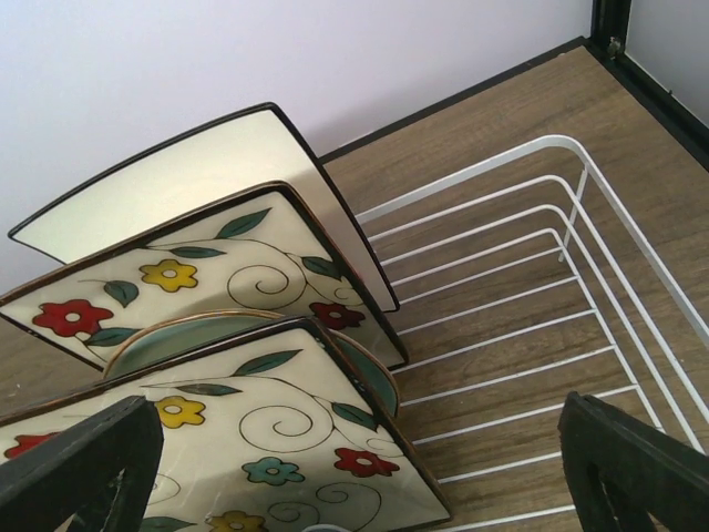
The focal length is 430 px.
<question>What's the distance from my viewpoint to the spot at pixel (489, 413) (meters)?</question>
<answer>Close to 0.338 meters.</answer>
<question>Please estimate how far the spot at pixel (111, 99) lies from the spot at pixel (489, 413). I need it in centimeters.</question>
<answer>Best guess: 51.1 centimeters.</answer>
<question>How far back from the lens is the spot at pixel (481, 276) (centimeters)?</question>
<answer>It's 39.8 centimeters away.</answer>
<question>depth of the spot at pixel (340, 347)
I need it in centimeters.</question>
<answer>Somewhere near 18.3 centimeters.</answer>
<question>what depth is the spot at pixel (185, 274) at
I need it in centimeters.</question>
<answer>The spot at pixel (185, 274) sits about 26.4 centimeters away.</answer>
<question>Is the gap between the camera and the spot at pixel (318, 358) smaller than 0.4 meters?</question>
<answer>yep</answer>
